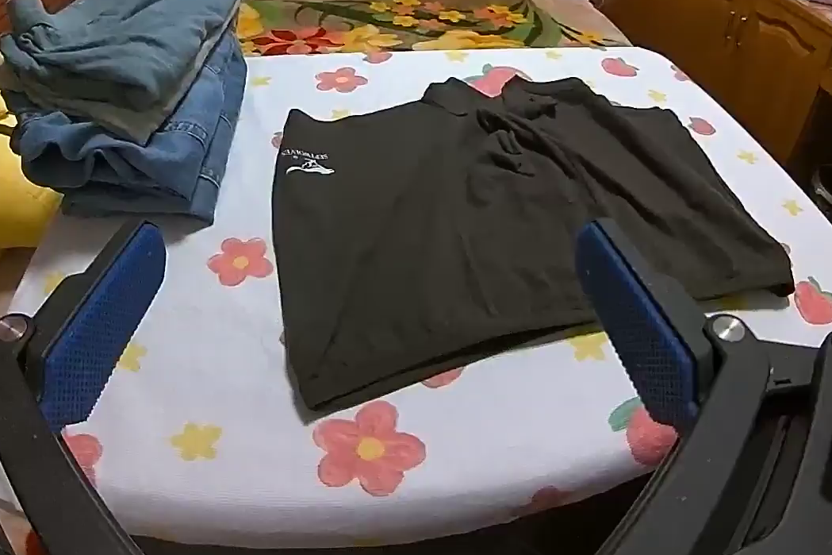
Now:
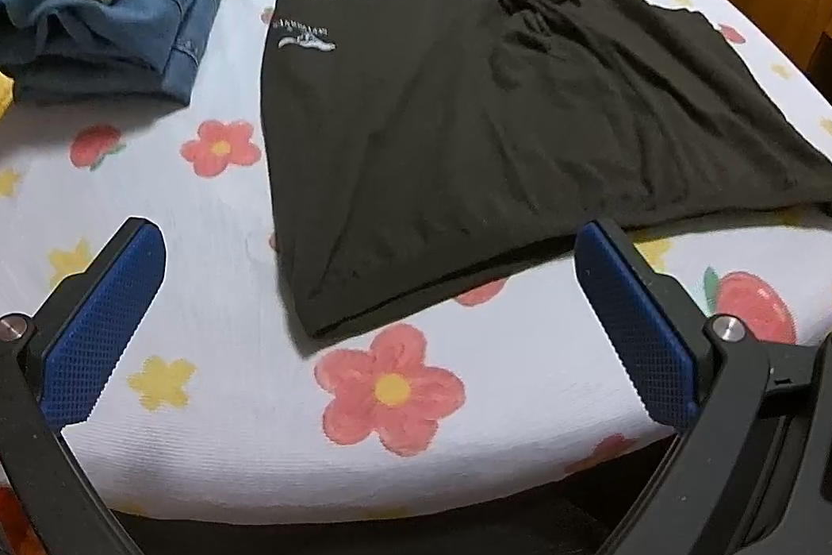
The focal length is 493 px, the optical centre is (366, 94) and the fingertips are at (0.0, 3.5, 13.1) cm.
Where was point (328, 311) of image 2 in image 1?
[324, 390]
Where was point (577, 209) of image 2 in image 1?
[526, 311]
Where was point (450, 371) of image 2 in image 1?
[415, 436]
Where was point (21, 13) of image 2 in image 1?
[72, 150]
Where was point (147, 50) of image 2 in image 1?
[178, 183]
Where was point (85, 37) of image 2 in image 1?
[125, 170]
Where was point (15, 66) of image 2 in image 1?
[66, 188]
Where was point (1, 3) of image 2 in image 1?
[55, 143]
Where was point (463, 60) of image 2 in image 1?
[443, 180]
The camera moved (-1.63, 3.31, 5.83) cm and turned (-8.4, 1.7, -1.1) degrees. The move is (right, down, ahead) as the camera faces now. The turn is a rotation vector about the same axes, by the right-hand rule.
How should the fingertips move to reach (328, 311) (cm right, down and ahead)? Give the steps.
In image 1: (324, 390)
Lens distortion: too large to triangulate
Estimated depth ≈ 17.2 cm
Right of the camera ≈ -1.4 cm
Down from the camera ≈ 8.2 cm
From the fingertips = (right, down, depth) - fingertips = (-1.4, 8.2, 17.2) - (0.0, 3.5, 13.1) = (-1.4, 4.7, 4.1) cm
Is that point where the fingertips would close? no
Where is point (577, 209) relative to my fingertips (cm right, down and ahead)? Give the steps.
In image 1: (526, 311)
Lens distortion: large, but it mostly cancels out here
Corrected for the turn = (526, 311) rotated by (8.4, -1.7, 1.1) degrees = (499, 231)
Parallax in x = 499 - 577 = -78 px
Pixels from centre = 499 - 366 = 133 px
Depth = (focal length * move right - pixels from centre * move ahead) / parallax = (493 * (-1.63) - 133 * 5.83) / (-78) = (-803.59 - 775.39) / (-78) = -1578.98 / (-78) = 20.2 cm
Right of the camera ≈ 9.5 cm
Down from the camera ≈ 5.2 cm
From the fingertips = (right, down, depth) - fingertips = (9.5, 5.2, 20.2) - (0.0, 3.5, 13.1) = (9.5, 1.7, 7.1) cm
Is that point where the fingertips would close? no
